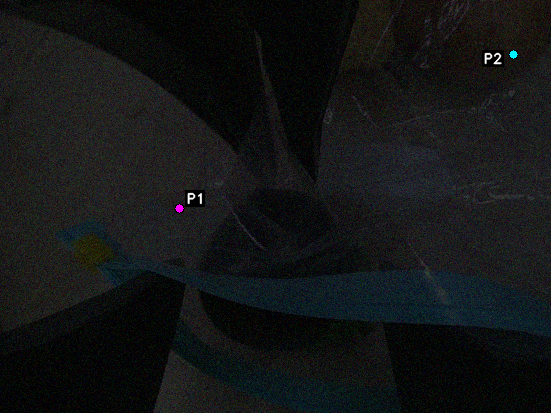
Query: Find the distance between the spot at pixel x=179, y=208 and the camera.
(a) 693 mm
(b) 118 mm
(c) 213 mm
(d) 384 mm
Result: (c) 213 mm
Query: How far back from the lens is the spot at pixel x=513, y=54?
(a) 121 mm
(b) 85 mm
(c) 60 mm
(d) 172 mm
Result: (d) 172 mm
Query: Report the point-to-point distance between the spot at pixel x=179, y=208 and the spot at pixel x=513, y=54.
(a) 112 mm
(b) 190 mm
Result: (b) 190 mm
